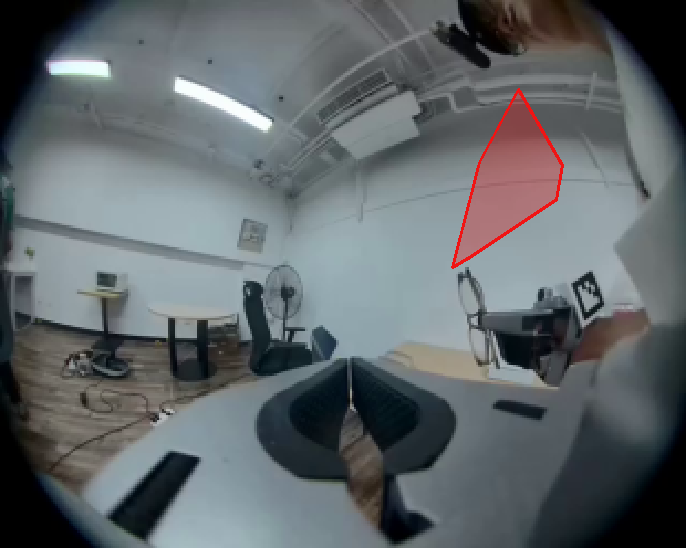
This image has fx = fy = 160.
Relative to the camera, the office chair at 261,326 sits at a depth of 4.4 ft.
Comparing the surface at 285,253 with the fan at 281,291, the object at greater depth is the surface at 285,253.
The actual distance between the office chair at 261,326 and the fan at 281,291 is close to 3.2 ft.
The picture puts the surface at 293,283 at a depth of 7.4 ft.
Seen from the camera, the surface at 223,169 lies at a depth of 7.0 ft.
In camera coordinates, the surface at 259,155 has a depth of 7.2 ft.
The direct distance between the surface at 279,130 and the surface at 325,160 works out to 2.8 ft.
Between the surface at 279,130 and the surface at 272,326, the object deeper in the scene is the surface at 272,326.
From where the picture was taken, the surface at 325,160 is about 7.6 ft away.
